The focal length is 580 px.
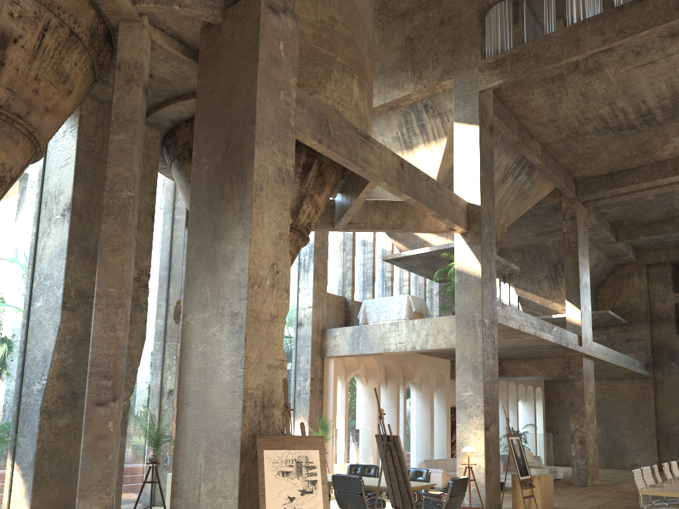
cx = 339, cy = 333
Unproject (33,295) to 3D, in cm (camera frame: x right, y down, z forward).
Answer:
(-453, -56, 862)

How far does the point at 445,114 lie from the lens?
1381 cm

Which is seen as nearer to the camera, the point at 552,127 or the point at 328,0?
the point at 328,0

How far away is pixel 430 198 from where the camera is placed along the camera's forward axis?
11031 millimetres

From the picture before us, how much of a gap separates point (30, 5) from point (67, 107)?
4.11 ft

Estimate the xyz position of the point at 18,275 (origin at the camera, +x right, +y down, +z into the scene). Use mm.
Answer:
(-21945, -3956, 39805)

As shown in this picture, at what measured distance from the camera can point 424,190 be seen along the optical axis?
10.8m

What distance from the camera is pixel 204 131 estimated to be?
6840 mm

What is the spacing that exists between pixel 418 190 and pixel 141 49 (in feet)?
17.7

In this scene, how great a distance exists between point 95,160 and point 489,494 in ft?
29.8

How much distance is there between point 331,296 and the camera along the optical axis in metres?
15.5

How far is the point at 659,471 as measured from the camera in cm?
2391

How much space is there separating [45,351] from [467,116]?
9.58 meters

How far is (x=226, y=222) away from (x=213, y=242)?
0.27 metres

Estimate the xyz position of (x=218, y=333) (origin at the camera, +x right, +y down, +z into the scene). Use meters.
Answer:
(-1.29, 0.00, 6.19)

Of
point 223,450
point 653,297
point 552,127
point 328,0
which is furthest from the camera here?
point 653,297

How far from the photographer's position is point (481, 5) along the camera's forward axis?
12.8m

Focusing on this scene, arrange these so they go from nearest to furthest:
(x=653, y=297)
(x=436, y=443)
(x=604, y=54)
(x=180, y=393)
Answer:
(x=180, y=393) → (x=604, y=54) → (x=436, y=443) → (x=653, y=297)

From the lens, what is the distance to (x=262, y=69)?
6.41 metres

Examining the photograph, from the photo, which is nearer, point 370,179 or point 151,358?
point 370,179

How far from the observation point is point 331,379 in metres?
14.7

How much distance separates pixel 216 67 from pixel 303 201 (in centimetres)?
309
